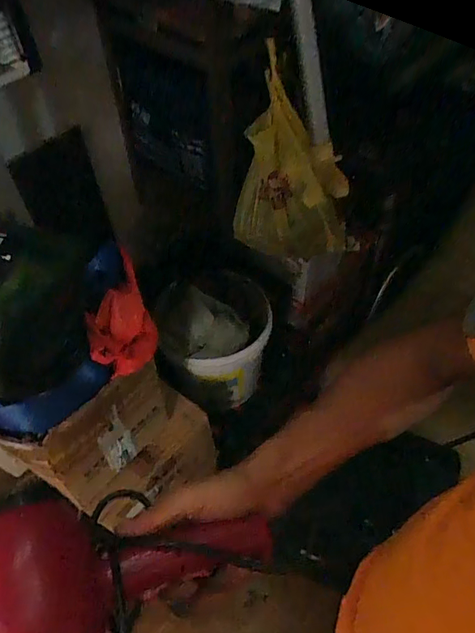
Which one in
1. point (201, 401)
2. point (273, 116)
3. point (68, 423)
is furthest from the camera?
point (201, 401)

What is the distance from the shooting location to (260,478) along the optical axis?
0.403m

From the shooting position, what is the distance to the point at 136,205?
4.177ft

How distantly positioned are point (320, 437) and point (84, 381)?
38.7cm

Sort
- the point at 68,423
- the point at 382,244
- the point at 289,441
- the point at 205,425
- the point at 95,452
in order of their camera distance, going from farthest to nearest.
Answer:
the point at 382,244 → the point at 205,425 → the point at 95,452 → the point at 68,423 → the point at 289,441

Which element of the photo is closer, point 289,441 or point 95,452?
point 289,441

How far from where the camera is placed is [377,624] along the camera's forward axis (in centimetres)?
48.0

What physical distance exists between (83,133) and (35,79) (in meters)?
0.248

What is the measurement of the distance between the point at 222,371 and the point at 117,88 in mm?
617

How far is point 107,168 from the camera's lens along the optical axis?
1.064 metres

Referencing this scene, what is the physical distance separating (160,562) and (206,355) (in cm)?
64.9

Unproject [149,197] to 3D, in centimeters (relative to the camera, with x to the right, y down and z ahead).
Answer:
(-24.0, -32.4, 125.3)

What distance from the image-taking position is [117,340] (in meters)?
0.724

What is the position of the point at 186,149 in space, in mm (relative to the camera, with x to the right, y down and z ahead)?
(-112, -371, 1018)

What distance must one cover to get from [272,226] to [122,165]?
0.388 m

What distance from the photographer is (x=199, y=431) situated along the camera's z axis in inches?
41.05

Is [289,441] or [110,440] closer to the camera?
[289,441]

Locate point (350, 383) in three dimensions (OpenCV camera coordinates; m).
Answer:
(0.121, 0.072, 0.493)

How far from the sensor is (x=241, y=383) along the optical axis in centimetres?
118.5

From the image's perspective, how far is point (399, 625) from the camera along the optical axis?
0.447m

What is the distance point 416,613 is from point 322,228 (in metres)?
0.746

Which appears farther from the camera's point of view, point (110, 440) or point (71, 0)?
point (110, 440)

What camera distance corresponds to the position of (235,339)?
3.309ft
